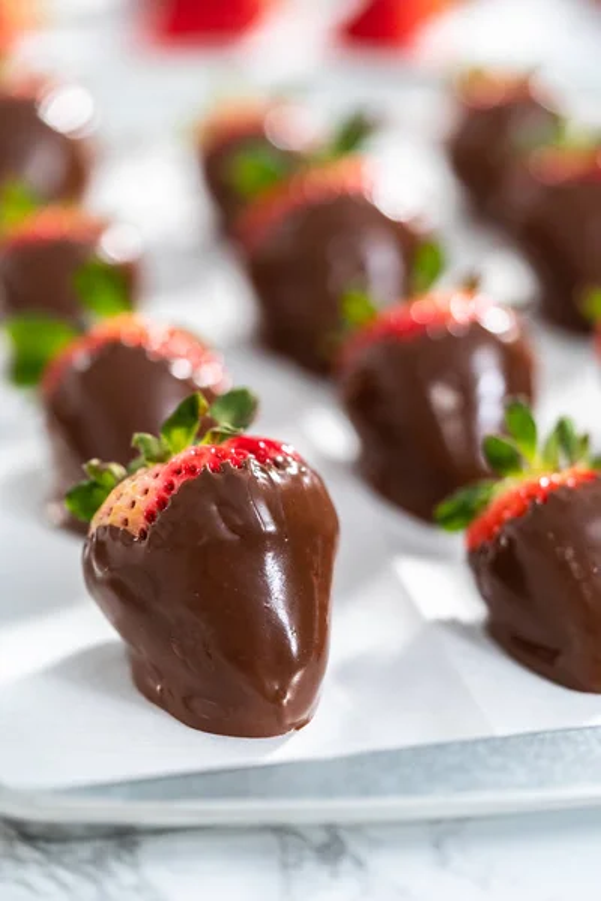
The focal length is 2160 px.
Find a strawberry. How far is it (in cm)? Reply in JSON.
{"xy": [214, 569], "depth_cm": 29.6}
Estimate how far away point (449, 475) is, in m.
0.364
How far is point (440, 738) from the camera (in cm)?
30.1
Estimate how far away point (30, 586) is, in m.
0.340
